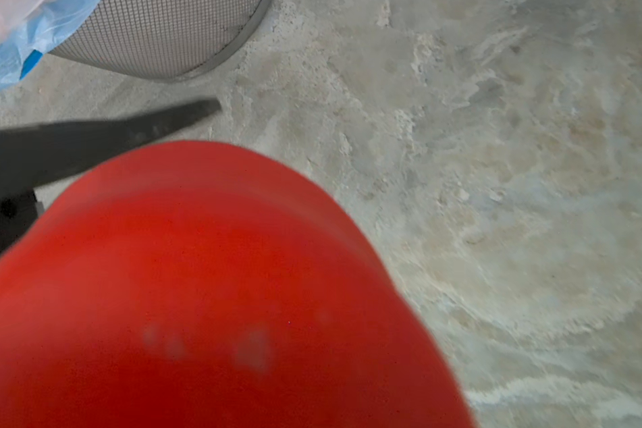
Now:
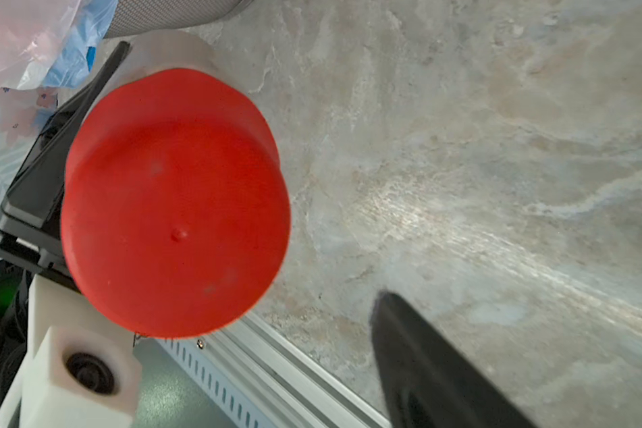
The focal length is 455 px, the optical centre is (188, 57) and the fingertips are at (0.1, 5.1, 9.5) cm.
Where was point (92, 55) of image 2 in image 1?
[32, 61]
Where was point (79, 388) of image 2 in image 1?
out of view
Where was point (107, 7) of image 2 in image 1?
[75, 14]
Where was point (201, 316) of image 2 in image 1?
out of view
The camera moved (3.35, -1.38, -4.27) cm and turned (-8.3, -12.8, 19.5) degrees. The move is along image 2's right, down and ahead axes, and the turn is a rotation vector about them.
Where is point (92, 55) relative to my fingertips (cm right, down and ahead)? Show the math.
In image 1: (32, 61)
Lens distortion: small
Without the rotation = (32, 61) rotated by (8.3, 12.8, -19.5) degrees = (136, 30)
Shift in x = 136 - 92 = 44 px
Pixels from centre = 136 - 188 = -52 px
Depth = (focal length * move right - pixels from centre * move ahead) / shift = (455 * 3.35 - (-52) * (-4.27)) / 44 = (1524.25 - 222.04) / 44 = 1302.21 / 44 = 29.6 cm
Right of the camera = (x - centre x) * depth / focal length = (92 - 188) * 29.6 / 455 = -6.2 cm
Down from the camera = (y - centre y) * depth / focal length = (55 - 57) * 29.6 / 455 = -0.1 cm
From the fingertips = (right, down, depth) - fingertips = (-6.2, -0.1, 29.6) - (0.1, 5.1, 9.5) = (-6.3, -5.2, 20.1) cm
Is that point where the fingertips would close? no
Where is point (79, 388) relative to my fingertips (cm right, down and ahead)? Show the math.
In image 1: out of view, so can't triangulate
Depth: about 13.4 cm
Right of the camera: about -3.2 cm
Down from the camera: about 9.1 cm
From the fingertips = (right, down, depth) - fingertips = (-3.2, 9.1, 13.4) - (0.1, 5.1, 9.5) = (-3.3, 4.0, 3.9) cm
Is that point where the fingertips would close? no
